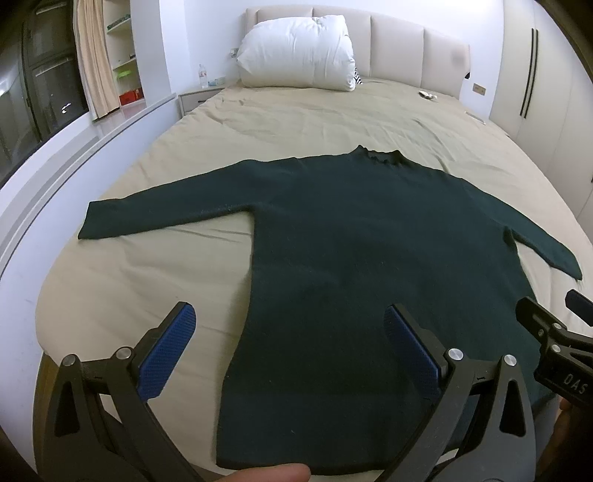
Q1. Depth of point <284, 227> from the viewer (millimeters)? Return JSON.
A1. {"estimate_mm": 314}

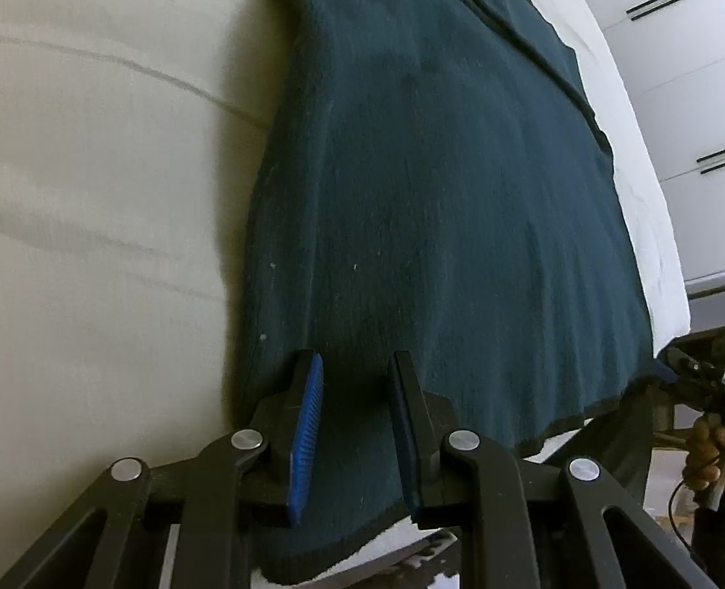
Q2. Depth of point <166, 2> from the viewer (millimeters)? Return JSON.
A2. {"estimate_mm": 100}

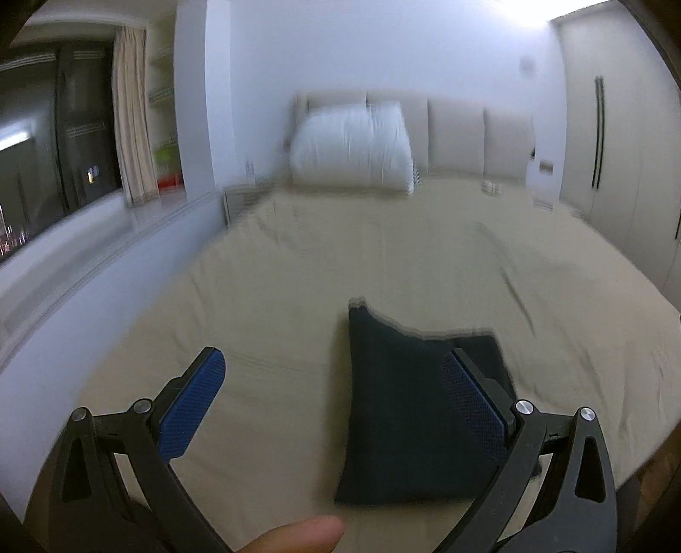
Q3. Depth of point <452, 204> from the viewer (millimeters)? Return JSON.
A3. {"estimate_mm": 1213}

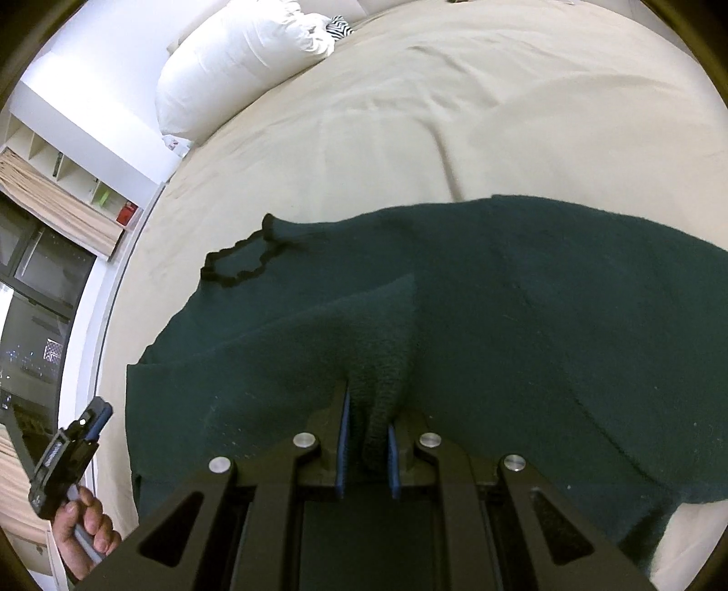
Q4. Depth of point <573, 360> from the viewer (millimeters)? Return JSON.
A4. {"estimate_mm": 103}

